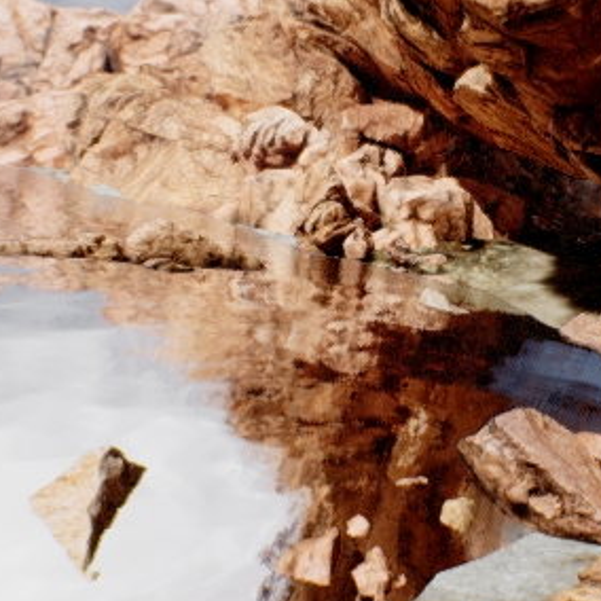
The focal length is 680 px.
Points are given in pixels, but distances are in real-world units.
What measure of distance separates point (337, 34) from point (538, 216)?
31293 mm

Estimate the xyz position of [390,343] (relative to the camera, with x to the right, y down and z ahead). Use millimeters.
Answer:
(4557, 2065, 33129)

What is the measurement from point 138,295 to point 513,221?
48.2 meters

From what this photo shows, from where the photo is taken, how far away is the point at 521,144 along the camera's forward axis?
5929 centimetres

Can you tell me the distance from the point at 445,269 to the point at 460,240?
22.7 ft

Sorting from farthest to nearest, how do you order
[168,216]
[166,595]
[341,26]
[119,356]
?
[341,26]
[168,216]
[119,356]
[166,595]

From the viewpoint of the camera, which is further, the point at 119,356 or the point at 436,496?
the point at 119,356

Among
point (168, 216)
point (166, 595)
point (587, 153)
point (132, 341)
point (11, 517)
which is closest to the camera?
point (166, 595)

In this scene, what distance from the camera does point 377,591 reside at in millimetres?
13446

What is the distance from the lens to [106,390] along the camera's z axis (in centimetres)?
2207

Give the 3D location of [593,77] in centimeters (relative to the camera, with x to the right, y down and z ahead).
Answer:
(1813, -1386, 3860)

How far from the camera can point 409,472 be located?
18.8m

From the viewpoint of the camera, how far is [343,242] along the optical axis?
61.7m

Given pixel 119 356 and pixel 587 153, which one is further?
pixel 587 153

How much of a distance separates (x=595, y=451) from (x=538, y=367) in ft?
37.2

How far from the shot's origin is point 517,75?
42.4 metres

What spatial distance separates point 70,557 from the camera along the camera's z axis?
13.7 meters

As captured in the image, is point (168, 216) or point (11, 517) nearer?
point (11, 517)

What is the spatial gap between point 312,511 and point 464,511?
12.3 ft

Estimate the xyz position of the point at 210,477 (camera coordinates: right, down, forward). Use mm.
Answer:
(-1990, 4185, 17328)

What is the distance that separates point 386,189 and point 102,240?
3140cm

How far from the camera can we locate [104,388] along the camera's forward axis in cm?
2223

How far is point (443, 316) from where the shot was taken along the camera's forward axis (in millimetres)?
42362
